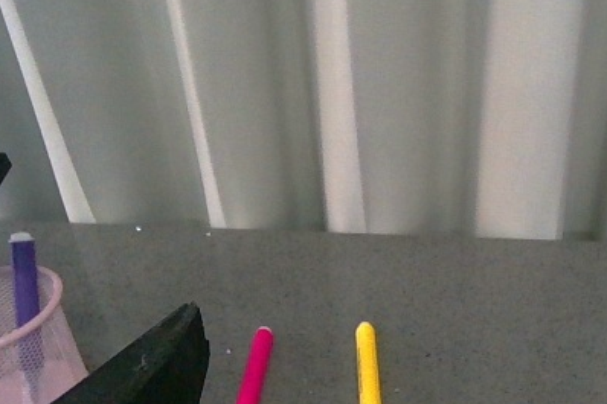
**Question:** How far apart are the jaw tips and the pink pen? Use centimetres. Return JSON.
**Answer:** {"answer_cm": 38.4}

